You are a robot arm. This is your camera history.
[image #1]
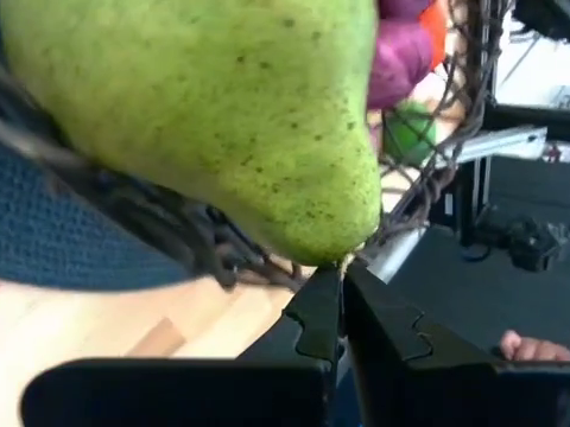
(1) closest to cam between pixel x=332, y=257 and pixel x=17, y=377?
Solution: Pixel x=332, y=257.
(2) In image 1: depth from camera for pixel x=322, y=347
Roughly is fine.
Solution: Approx. 0.06 m.
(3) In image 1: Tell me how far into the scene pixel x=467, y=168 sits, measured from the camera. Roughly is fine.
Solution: Approx. 0.61 m.
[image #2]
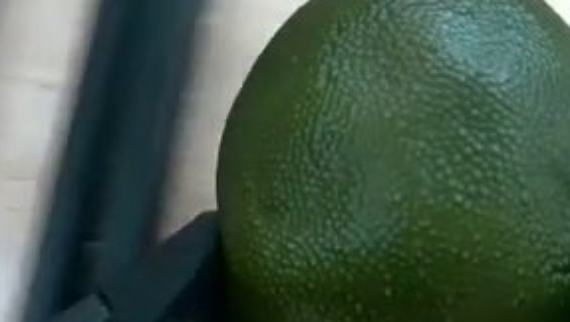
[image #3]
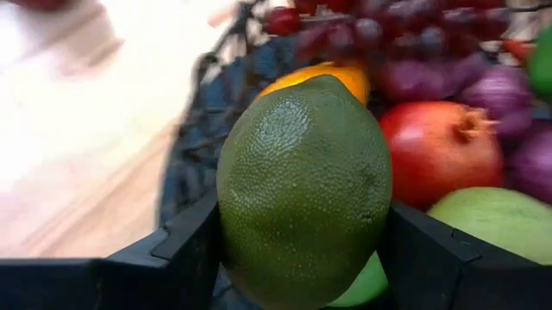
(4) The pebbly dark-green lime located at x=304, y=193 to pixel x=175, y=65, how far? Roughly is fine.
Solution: Approx. 0.24 m.
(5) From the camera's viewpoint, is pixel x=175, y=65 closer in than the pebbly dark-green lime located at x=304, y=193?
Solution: No.
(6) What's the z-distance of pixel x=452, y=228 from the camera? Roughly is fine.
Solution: Approx. 0.07 m.
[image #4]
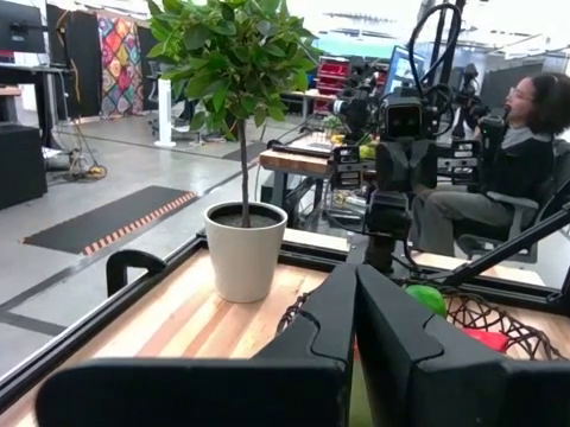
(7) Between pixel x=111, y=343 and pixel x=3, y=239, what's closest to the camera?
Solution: Pixel x=111, y=343.
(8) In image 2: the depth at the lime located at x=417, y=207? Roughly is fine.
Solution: Approx. 0.08 m.
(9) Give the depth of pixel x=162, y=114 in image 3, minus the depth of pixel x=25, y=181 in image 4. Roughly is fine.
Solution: -3.01 m.
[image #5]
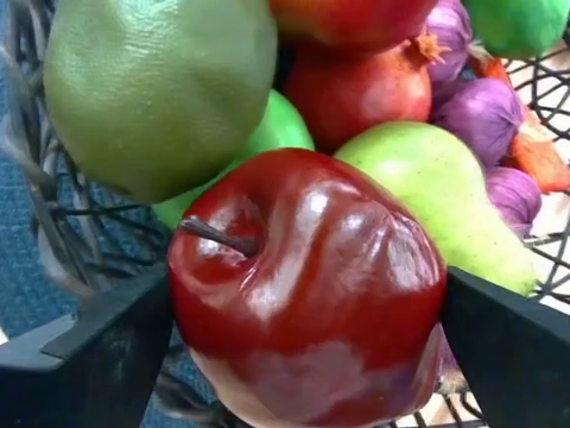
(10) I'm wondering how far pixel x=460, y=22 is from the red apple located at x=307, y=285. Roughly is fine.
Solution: Approx. 0.18 m.
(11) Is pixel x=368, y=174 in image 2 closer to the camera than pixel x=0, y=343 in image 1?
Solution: Yes.
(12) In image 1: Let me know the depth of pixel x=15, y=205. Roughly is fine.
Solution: Approx. 0.17 m.
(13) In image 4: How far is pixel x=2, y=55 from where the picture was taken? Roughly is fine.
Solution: Approx. 3.90 m.
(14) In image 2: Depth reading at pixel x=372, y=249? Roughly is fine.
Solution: Approx. 0.08 m.
